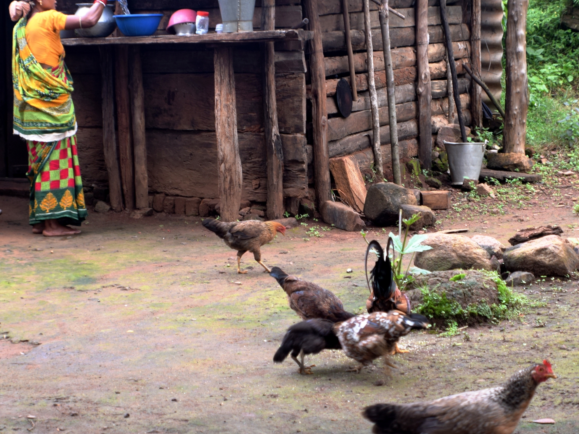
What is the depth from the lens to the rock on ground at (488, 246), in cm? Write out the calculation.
Edge pixels: (474, 235), (502, 261)
Actual size across the view ≈ 32.7 cm
Size in the image = sqrt((502 - 474)^2 + (261 - 235)^2) = 38 px
Focal length ≈ 760 px
Depth = focal length * actual size / size in the image = 760 * 32.7 / 38 = 654.0 cm
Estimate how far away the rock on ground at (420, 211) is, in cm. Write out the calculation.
Edge pixels: (402, 217), (436, 217)
Actual size across the view ≈ 36.2 cm
Size in the image = 436 - 402 = 34 px
Depth = focal length * actual size / size in the image = 760 * 36.2 / 34 = 809.2 cm
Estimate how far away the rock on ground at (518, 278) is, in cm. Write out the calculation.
Edge pixels: (505, 280), (535, 277)
Actual size across the view ≈ 23.6 cm
Size in the image = sqrt((535 - 505)^2 + (280 - 277)^2) = 30 px
Depth = focal length * actual size / size in the image = 760 * 23.6 / 30 = 597.9 cm
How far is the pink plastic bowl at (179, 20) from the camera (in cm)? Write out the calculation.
Edge pixels: (166, 27), (195, 27)
Actual size across the view ≈ 29.8 cm
Size in the image = 195 - 166 = 29 px
Depth = focal length * actual size / size in the image = 760 * 29.8 / 29 = 781.0 cm
